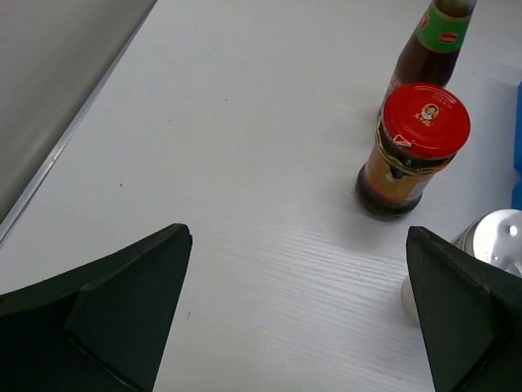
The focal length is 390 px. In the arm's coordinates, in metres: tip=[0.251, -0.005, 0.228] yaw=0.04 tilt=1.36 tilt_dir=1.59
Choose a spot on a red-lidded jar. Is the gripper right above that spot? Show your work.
Red-lidded jar: pixel (422, 132)
Spot straight below the gripper: (279, 322)
Offset right in the picture ~ 0.094 m
Offset up in the picture ~ 0.111 m
Picture right, in the arm's axes = (cos(yaw), sin(yaw)) = (cos(0.04), sin(0.04)) = (0.999, 0.040)
Picture up, in the arm's axes = (-sin(yaw), cos(yaw)) = (-0.040, 0.999)
Move = offset right * picture right + offset up * picture up = 0.094 * (0.999, 0.040) + 0.111 * (-0.040, 0.999) = (0.089, 0.115) m
Target = tip + move = (0.251, -0.005) + (0.089, 0.115) = (0.340, 0.110) m
Distance to move = sqrt(0.089**2 + 0.115**2) = 0.145 m
Lined up (within 0.02 m)? 0.145 >= 0.02, so no
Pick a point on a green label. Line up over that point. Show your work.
Green label: pixel (440, 32)
Spot straight below the gripper: (279, 322)
Offset right in the picture ~ 0.116 m
Offset up in the picture ~ 0.204 m
Picture right, in the arm's axes = (cos(yaw), sin(yaw)) = (cos(0.04), sin(0.04)) = (0.999, 0.040)
Picture up, in the arm's axes = (-sin(yaw), cos(yaw)) = (-0.040, 0.999)
Move = offset right * picture right + offset up * picture up = 0.116 * (0.999, 0.040) + 0.204 * (-0.040, 0.999) = (0.108, 0.208) m
Target = tip + move = (0.251, -0.005) + (0.108, 0.208) = (0.359, 0.203) m
Distance to move = sqrt(0.108**2 + 0.208**2) = 0.234 m
Lined up before moving (within 0.02 m)? 0.234 >= 0.02, so no
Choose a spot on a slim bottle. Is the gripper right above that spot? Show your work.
Slim bottle: pixel (429, 57)
Spot straight below the gripper: (279, 322)
Offset right in the picture ~ 0.116 m
Offset up in the picture ~ 0.201 m
Picture right, in the arm's axes = (cos(yaw), sin(yaw)) = (cos(0.04), sin(0.04)) = (0.999, 0.040)
Picture up, in the arm's axes = (-sin(yaw), cos(yaw)) = (-0.040, 0.999)
Move = offset right * picture right + offset up * picture up = 0.116 * (0.999, 0.040) + 0.201 * (-0.040, 0.999) = (0.108, 0.205) m
Target = tip + move = (0.251, -0.005) + (0.108, 0.205) = (0.359, 0.200) m
Distance to move = sqrt(0.108**2 + 0.205**2) = 0.232 m
Lined up (within 0.02 m)? 0.232 >= 0.02, so no
